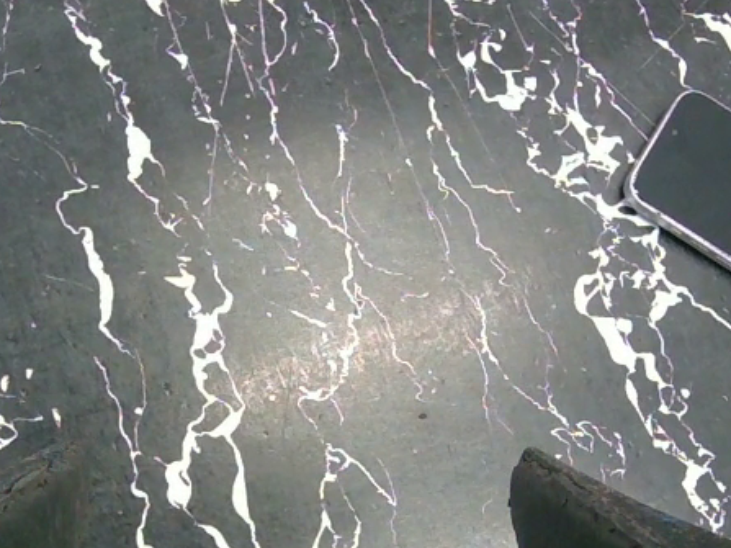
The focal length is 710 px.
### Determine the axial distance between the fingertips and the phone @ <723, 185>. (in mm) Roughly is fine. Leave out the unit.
214

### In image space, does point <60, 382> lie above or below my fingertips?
above

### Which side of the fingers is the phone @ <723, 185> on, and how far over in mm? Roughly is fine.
208 right

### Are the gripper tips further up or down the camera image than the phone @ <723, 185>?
down

